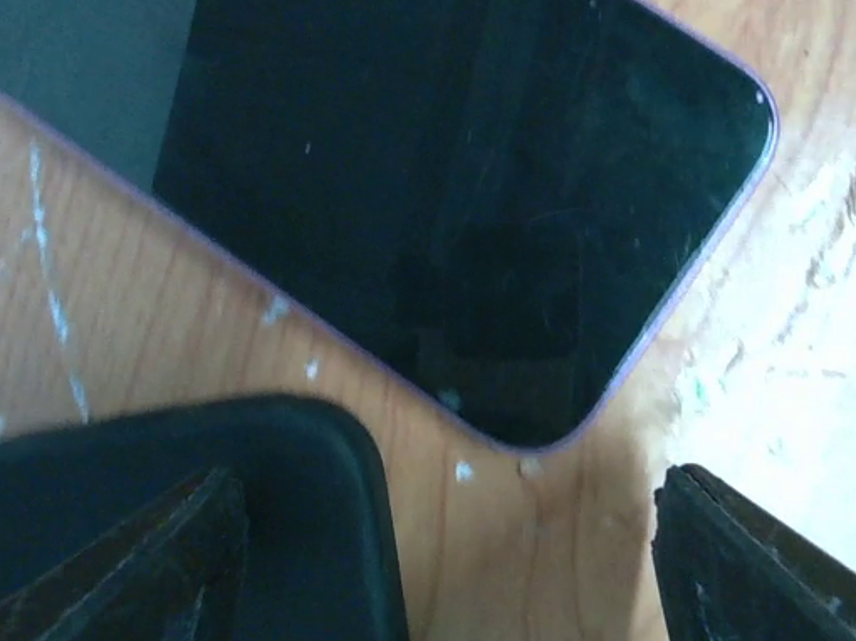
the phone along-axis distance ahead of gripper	1.2 inches
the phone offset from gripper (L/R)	Right: 0.1 inches
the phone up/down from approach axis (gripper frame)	Up: 1.8 inches
